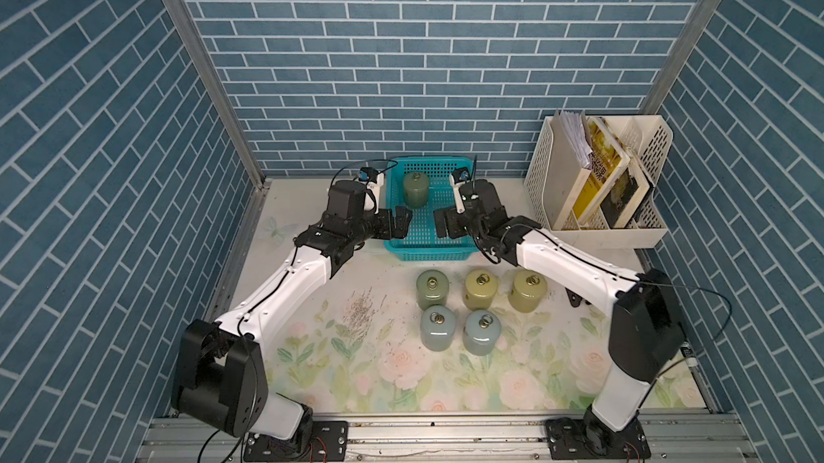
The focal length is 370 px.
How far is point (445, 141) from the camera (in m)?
1.165
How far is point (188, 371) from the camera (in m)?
0.433
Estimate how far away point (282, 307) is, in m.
0.496
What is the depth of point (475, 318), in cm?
84.1
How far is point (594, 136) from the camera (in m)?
0.996
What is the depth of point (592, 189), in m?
1.016
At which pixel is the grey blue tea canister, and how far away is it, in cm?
(438, 322), 82.2 cm
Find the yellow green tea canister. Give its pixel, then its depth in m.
(432, 286), 0.879 m
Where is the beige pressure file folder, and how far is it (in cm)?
(567, 175), 84.4 cm
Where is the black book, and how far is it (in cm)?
(622, 200), 100.3 cm
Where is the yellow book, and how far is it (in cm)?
(609, 157), 94.5 cm
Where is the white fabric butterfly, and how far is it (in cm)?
(270, 224), 112.1 cm
